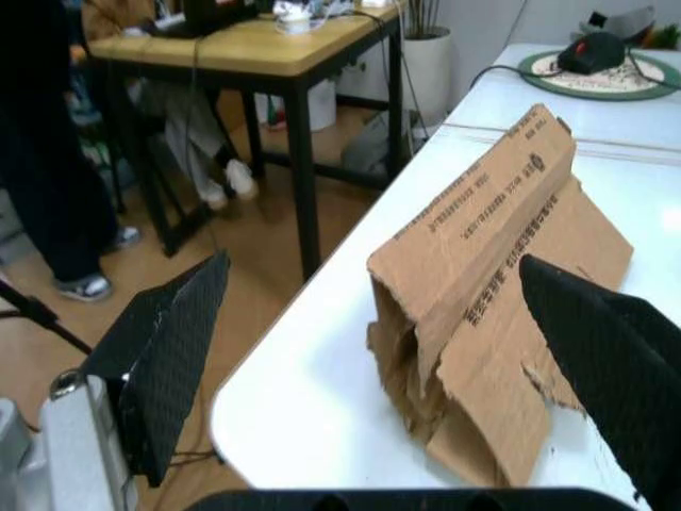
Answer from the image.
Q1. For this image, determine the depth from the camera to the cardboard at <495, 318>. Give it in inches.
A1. about 7.0 inches

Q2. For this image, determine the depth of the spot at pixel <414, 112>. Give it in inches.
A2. about 81.4 inches

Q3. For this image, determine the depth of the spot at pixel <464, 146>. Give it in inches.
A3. about 16.0 inches

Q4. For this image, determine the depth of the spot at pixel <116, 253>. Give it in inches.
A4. about 66.9 inches

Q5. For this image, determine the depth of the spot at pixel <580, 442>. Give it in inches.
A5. about 6.9 inches

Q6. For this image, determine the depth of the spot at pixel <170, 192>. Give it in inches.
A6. about 67.2 inches

